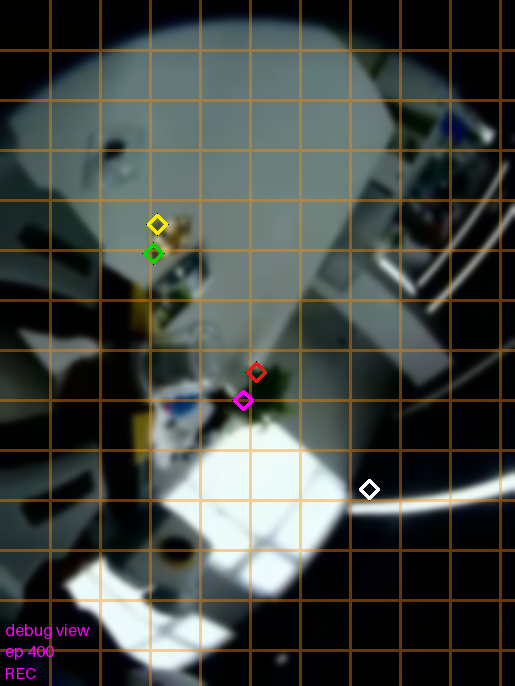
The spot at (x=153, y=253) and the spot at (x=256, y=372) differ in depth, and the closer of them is the spot at (x=153, y=253).
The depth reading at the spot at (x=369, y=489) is 2.38 m.
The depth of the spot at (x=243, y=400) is 1.07 m.
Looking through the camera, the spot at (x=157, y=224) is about 0.24 m away.
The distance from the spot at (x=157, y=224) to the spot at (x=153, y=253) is 0.05 m.
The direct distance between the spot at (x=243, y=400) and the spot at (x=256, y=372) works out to 0.15 m.
